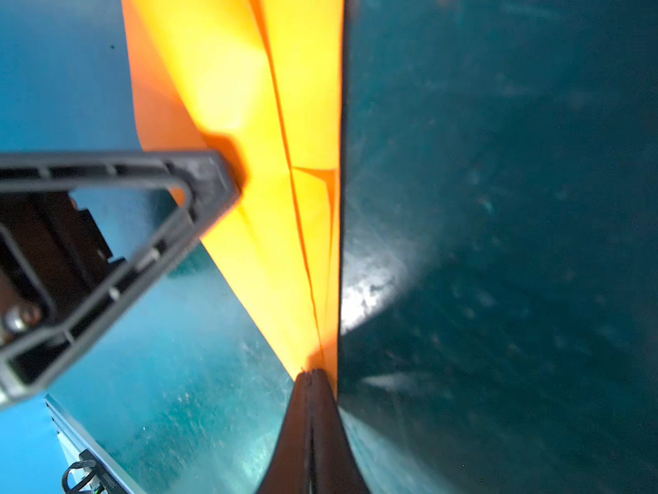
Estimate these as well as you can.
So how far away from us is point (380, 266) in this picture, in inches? 3.0 inches
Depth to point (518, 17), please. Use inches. 1.9 inches
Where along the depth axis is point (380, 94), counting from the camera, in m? 0.063 metres
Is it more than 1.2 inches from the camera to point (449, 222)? yes
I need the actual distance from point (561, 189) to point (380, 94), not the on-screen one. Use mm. 39 millimetres
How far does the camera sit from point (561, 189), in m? 0.054 metres
